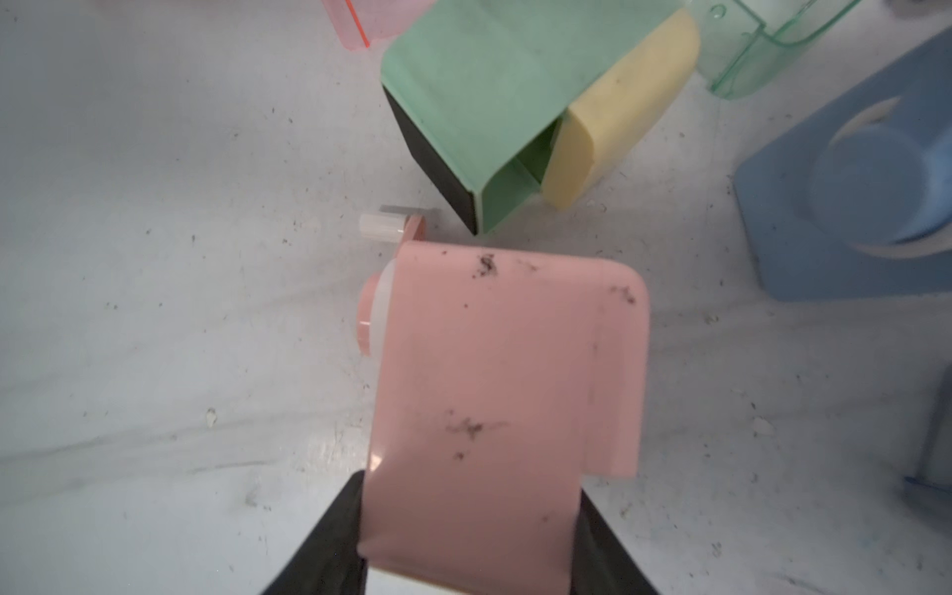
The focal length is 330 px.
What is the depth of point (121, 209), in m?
0.160
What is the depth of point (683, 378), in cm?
13.3
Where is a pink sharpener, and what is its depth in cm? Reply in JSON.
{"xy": [507, 337], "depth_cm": 7.4}
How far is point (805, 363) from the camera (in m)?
0.130
